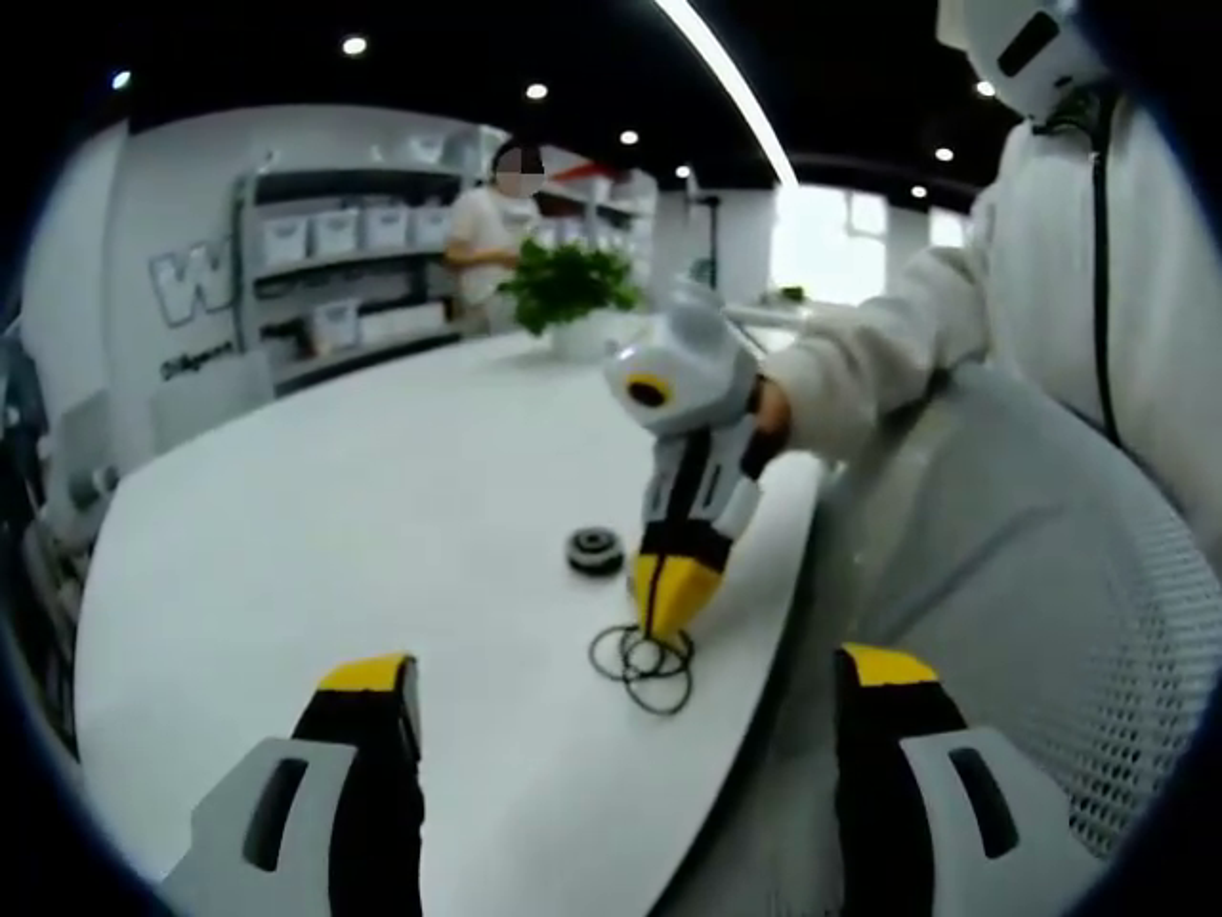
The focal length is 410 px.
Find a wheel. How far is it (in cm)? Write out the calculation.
Position in the image: (596, 551)
Edges: (566, 552), (623, 552)
Span in pixels = 623 − 566 = 57 px
Actual span ≈ 4.1 cm
Depth = focal length × actual span ÷ span in pixels = 410 × 4.1 ÷ 57 = 29.5 cm
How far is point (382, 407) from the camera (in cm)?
65.6
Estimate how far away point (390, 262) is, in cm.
217.2
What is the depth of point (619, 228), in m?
3.827
